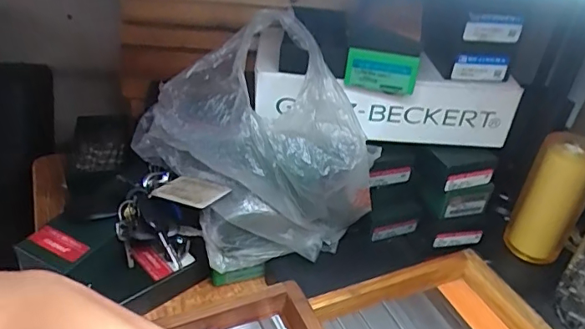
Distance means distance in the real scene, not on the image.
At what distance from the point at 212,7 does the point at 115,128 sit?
19.1 cm

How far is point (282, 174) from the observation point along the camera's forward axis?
1.355ft

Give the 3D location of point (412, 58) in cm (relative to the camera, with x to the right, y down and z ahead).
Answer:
(9.8, -8.6, 41.3)

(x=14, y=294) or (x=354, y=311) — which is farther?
(x=354, y=311)

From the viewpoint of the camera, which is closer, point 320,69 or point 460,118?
point 320,69

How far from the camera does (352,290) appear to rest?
46.0cm

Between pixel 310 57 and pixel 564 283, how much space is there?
316 mm

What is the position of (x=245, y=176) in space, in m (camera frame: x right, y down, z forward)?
(-0.038, 0.010, 0.409)

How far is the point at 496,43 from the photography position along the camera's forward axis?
1.451ft

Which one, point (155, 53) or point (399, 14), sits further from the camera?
point (155, 53)

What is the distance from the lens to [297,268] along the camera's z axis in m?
0.485

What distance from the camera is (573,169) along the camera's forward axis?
46.4 centimetres

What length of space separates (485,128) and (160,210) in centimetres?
31.3

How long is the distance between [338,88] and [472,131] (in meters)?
0.147

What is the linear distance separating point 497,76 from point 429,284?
0.208 meters

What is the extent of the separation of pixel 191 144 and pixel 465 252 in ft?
0.948

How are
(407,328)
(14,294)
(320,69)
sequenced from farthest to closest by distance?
1. (407,328)
2. (320,69)
3. (14,294)

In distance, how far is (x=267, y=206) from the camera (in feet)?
1.441

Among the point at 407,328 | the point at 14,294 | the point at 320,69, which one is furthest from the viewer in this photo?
the point at 407,328

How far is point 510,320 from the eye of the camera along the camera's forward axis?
468 millimetres

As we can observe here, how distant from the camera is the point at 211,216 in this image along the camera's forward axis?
450 millimetres

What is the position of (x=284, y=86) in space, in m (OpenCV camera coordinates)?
(-0.007, -0.070, 0.453)

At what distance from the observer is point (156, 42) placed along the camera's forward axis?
1.964 feet
